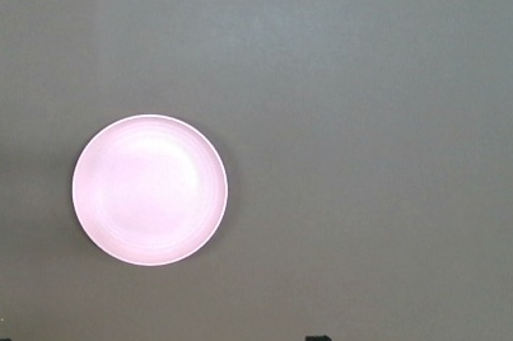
**Question:** Measure the width of the pink plate @ (148, 174) from the image. (Unit: centimeters) Number only.
**Answer:** 19.7

